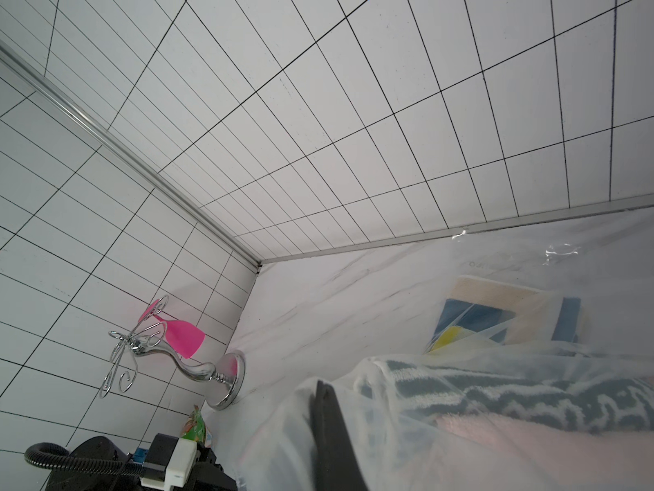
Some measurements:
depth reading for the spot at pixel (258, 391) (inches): 28.5
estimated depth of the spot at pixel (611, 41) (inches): 13.5
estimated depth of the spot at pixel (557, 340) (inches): 17.1
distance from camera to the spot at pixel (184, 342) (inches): 30.2
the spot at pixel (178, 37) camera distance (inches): 19.2
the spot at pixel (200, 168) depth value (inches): 30.0
